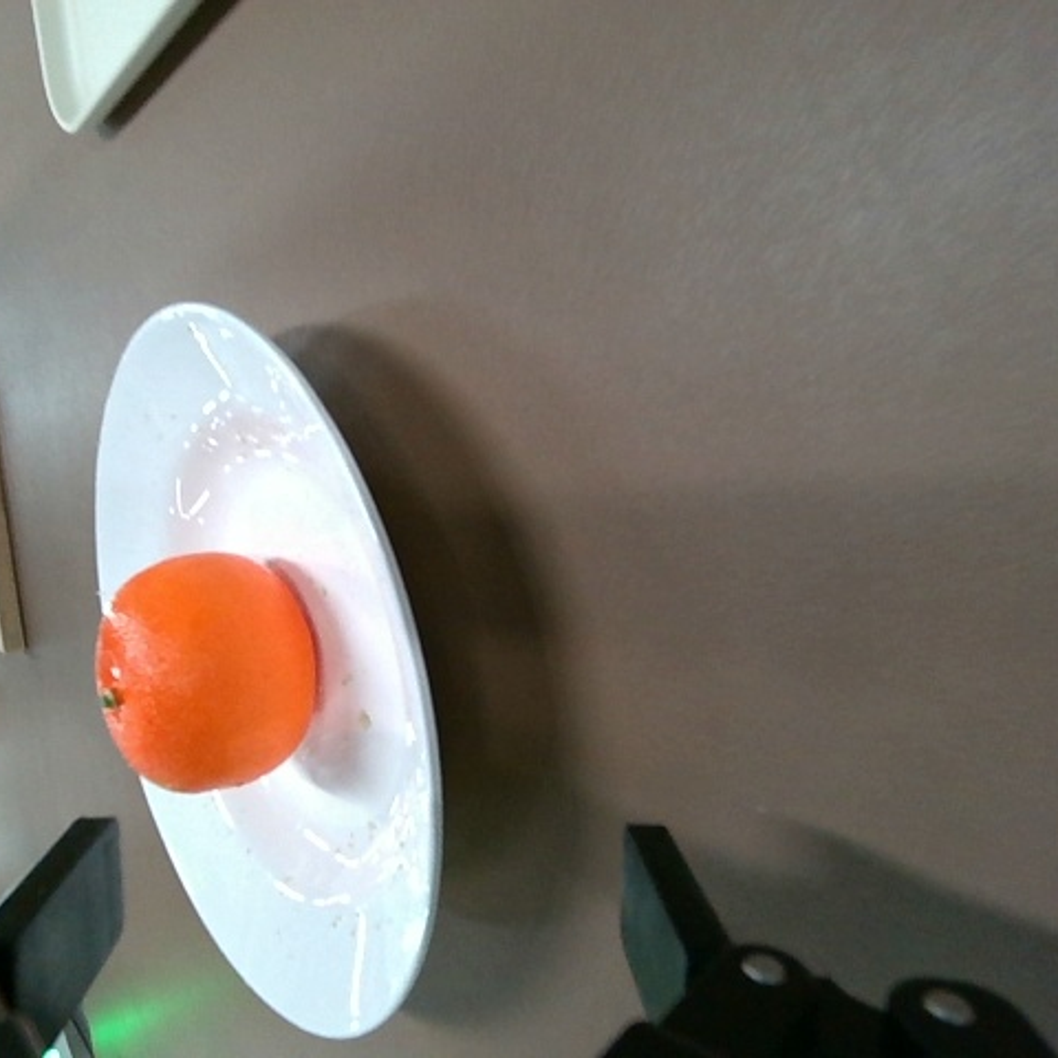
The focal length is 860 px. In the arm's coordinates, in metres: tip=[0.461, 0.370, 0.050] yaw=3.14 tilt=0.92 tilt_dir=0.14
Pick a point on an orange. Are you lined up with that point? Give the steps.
Orange: pixel (206, 673)
Going straight down, the gripper lands at: (563, 761)
Offset right in the picture ≈ -0.093 m
Offset up in the picture ≈ 0.005 m
Picture right, in the arm's axes = (cos(yaw), sin(yaw)) = (cos(3.14), sin(3.14)) = (-1.000, 0.002)
Picture up, in the arm's axes = (-sin(yaw), cos(yaw)) = (-0.002, -1.000)
Move = offset right * picture right + offset up * picture up = -0.093 * (-1.000, 0.002) + 0.005 * (-0.002, -1.000) = (0.093, -0.005) m
Goal = tip + move = (0.461, 0.370) + (0.093, -0.005) = (0.554, 0.365) m
Length of the move = sqrt(0.093^2 + (-0.005)^2) = 0.093 m
Lined up (within 0.02 m)? 0.093 >= 0.02, so no
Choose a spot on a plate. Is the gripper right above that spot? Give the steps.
Plate: pixel (329, 882)
Going straight down, the gripper lands at: (563, 761)
Offset right in the picture ≈ -0.075 m
Offset up in the picture ≈ -0.064 m
Picture right, in the arm's axes = (cos(yaw), sin(yaw)) = (cos(3.14), sin(3.14)) = (-1.000, 0.002)
Picture up, in the arm's axes = (-sin(yaw), cos(yaw)) = (-0.002, -1.000)
Move = offset right * picture right + offset up * picture up = -0.075 * (-1.000, 0.002) + (-0.064) * (-0.002, -1.000) = (0.075, 0.064) m
Goal = tip + move = (0.461, 0.370) + (0.075, 0.064) = (0.536, 0.434) m
Length of the move = sqrt(0.075^2 + 0.064^2) = 0.099 m
Lined up (within 0.02 m)? 0.099 >= 0.02, so no
